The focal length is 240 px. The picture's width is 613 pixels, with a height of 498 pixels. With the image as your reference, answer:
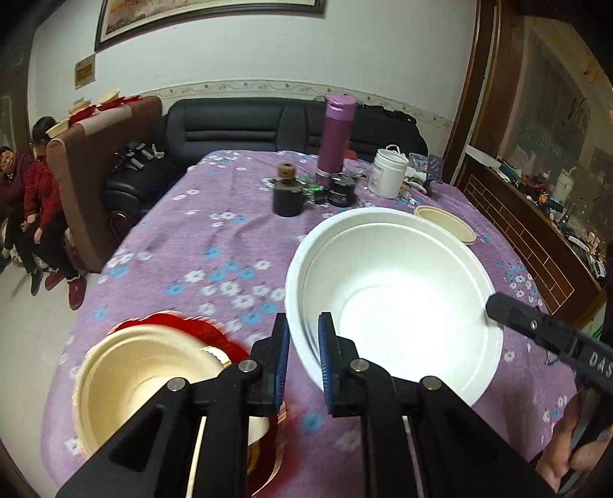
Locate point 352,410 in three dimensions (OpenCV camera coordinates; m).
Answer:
(0.015, 0.050, 0.064)

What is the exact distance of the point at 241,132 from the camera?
1.301 m

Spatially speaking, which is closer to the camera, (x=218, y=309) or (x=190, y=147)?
(x=218, y=309)

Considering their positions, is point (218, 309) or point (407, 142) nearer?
point (218, 309)

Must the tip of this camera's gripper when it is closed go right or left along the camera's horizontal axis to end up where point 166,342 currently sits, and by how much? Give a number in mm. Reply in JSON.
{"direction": "left", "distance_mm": 101}

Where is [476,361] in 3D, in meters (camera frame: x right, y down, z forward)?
(0.119, 0.072, 0.120)

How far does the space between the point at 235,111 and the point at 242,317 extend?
1435 millimetres

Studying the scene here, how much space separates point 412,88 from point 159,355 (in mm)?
2026

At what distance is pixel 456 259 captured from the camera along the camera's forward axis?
162mm

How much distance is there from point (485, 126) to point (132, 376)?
1856mm

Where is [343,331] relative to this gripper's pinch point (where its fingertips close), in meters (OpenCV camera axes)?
(0.027, 0.018, 0.032)

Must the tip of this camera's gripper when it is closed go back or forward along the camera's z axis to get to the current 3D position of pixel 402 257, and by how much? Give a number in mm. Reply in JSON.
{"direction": "forward", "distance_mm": 49}

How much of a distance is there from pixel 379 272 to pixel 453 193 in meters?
0.701

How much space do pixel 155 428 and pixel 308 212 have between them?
1.427ft

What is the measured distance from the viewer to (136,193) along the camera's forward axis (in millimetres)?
958

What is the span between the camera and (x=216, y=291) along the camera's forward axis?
293 mm

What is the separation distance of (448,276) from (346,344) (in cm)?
12.6

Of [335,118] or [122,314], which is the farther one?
[335,118]

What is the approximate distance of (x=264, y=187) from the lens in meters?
0.512

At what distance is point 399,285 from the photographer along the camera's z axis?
0.596 feet

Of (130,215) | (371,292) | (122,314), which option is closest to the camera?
(371,292)

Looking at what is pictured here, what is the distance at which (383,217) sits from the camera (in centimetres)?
17.2

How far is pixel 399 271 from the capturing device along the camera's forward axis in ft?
0.597

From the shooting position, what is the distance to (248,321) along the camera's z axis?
0.269 metres

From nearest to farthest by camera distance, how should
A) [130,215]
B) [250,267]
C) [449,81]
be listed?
[250,267], [130,215], [449,81]

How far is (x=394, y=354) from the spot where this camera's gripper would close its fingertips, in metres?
0.081

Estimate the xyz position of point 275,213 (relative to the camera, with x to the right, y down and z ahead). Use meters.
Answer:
(-0.057, -0.085, 0.441)
